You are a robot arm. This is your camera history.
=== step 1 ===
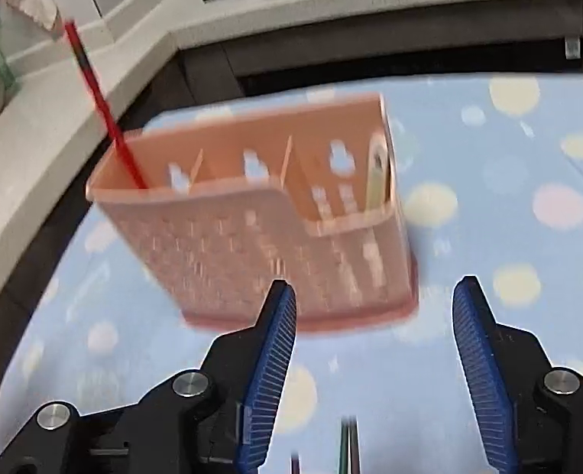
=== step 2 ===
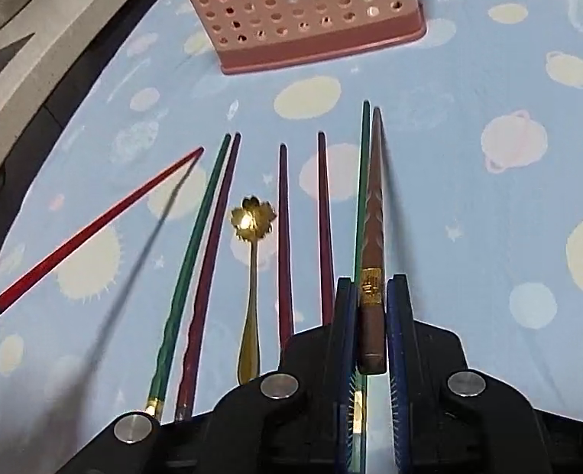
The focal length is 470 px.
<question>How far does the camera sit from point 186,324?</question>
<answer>10.7 inches.</answer>
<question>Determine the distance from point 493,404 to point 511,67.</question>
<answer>11.5 inches.</answer>
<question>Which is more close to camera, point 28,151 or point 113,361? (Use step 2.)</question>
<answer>Point 113,361.</answer>
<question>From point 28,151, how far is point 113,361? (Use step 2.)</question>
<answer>13.3 inches.</answer>
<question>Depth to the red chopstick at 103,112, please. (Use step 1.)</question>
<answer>11.8 inches.</answer>
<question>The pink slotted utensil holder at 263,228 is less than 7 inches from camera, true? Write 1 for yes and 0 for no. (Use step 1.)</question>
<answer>0</answer>
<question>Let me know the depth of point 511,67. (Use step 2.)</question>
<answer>11.4 inches.</answer>
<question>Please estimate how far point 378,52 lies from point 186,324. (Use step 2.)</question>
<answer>9.7 inches.</answer>
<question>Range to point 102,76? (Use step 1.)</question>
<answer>27.1 inches.</answer>
